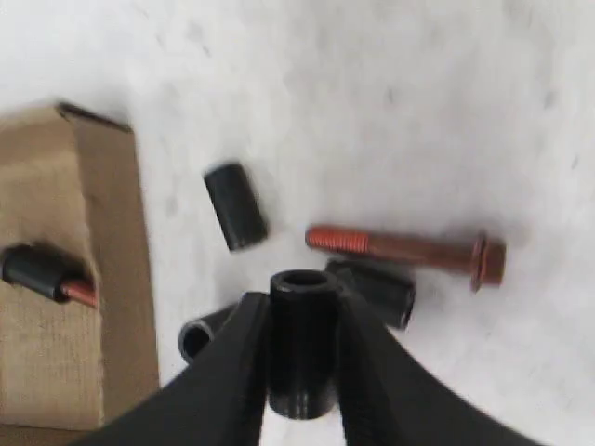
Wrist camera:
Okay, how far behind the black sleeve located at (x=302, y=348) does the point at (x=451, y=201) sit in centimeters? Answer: 8.5 centimetres
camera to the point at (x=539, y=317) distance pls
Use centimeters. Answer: 17.7 centimetres
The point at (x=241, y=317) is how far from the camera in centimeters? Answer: 10.0 centimetres
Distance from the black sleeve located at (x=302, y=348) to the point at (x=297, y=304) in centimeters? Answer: 1.0 centimetres
